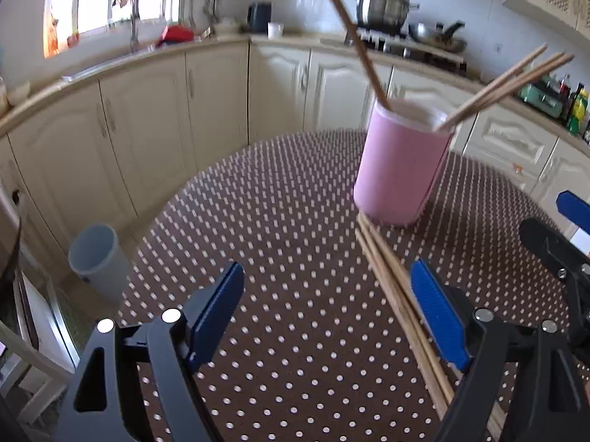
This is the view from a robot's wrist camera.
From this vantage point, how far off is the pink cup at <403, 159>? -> ~0.215 meters.
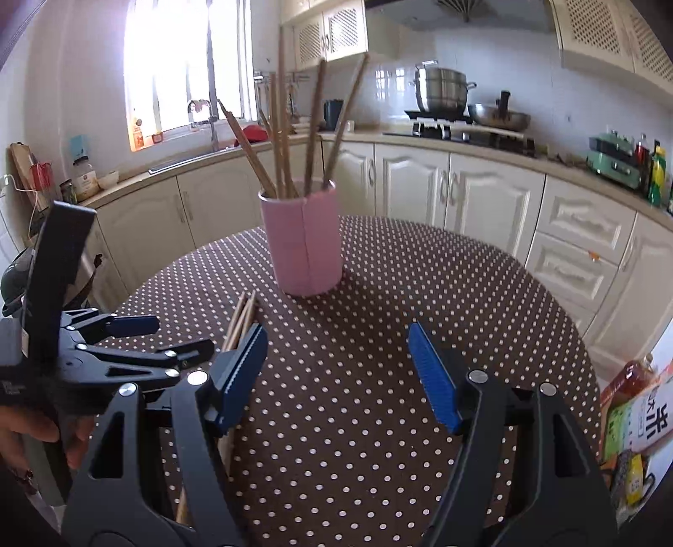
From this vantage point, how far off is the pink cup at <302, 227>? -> ~0.236 meters.
